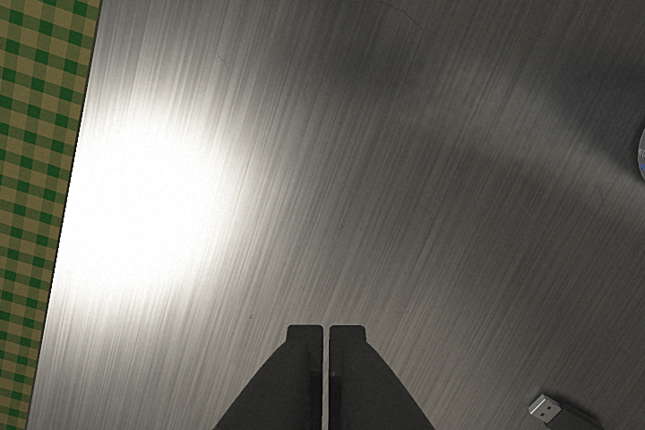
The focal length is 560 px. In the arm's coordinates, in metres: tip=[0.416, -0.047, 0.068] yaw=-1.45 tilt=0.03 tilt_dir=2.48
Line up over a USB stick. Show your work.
USB stick: at (562, 416)
Going straight down, the gripper lands at: (336, 142)
Gap right in the picture: about 0.122 m
Gap up in the picture: about -0.146 m
Picture right, in the arm's axes = (cos(yaw), sin(yaw)) = (cos(-1.45), sin(-1.45)) = (0.121, -0.993)
Picture up, in the arm's axes = (-sin(yaw), cos(yaw)) = (0.993, 0.121)
Move = gap right * picture right + gap up * picture up = 0.122 * (0.121, -0.993) + (-0.146) * (0.993, 0.121) = (-0.130, -0.139) m
Goal = tip + move = (0.416, -0.047) + (-0.130, -0.139) = (0.286, -0.186) m
Length of the move = sqrt((-0.130)^2 + (-0.139)^2) = 0.190 m
Lined up already (within 0.02 m)? 0.190 >= 0.02, so no
